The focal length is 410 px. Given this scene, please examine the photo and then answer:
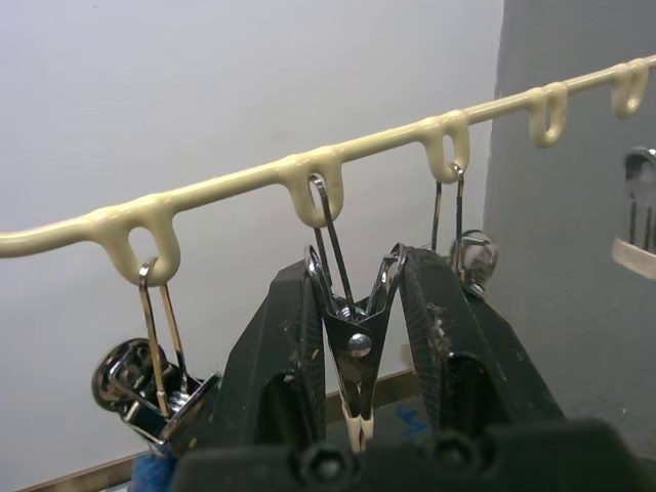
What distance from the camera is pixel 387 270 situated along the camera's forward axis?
0.313ft

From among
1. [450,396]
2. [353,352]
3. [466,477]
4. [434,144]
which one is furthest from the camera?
[434,144]

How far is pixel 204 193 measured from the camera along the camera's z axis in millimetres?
109

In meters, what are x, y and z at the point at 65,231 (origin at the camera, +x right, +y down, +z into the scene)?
(-0.066, -0.004, 0.100)

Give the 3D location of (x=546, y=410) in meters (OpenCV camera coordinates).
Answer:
(0.032, 0.024, 0.059)

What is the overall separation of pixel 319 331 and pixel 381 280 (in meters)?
0.02

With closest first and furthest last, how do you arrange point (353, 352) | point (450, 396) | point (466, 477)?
point (466, 477) → point (450, 396) → point (353, 352)

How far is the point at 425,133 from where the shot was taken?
13.3cm

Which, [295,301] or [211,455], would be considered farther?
[295,301]

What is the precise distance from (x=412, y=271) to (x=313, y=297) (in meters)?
0.02

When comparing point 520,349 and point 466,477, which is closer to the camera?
point 466,477

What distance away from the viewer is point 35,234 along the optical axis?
0.10 metres

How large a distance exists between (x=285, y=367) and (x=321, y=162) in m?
0.07

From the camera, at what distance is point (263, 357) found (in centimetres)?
6.9

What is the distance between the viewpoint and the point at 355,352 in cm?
9.7

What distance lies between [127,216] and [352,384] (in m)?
0.07

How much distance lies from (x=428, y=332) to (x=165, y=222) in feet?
0.25

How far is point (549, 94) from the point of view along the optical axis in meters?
0.15

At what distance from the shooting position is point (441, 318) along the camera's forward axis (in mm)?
71

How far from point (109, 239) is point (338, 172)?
0.207ft

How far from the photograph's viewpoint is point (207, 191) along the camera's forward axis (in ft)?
0.36

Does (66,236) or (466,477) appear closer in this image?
(466,477)

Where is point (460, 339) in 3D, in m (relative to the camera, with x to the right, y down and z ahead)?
(0.022, 0.016, 0.067)
